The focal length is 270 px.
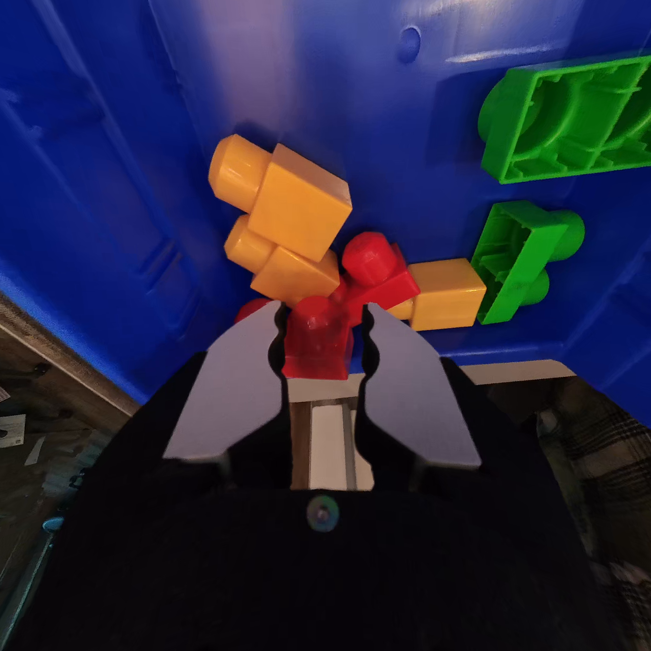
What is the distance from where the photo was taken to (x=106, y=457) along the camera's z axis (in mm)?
61

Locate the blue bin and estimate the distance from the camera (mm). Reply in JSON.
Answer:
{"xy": [352, 88], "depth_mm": 113}

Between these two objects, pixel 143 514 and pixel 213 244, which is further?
pixel 213 244

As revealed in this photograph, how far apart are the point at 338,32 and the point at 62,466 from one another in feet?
10.220

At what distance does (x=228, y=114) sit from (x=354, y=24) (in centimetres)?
5.9

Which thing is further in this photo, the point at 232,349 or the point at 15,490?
the point at 15,490

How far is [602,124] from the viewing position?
0.312ft

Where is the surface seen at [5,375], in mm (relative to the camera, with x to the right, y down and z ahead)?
(-1649, 258, 1410)

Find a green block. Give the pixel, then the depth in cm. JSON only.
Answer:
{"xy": [517, 264], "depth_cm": 13.8}

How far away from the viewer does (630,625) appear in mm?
301

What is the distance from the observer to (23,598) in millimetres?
2013

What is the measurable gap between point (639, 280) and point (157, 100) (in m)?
0.210

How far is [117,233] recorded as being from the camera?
0.277 ft

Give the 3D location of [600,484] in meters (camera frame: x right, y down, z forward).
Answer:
(0.359, 0.208, 0.357)

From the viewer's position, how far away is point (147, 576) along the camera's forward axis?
0.137 feet

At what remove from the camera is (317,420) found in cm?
184.9

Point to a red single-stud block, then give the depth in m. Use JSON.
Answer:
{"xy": [317, 345], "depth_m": 0.137}

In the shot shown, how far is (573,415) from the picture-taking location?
401 mm

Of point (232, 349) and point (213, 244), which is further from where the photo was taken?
point (213, 244)

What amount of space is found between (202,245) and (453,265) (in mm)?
141
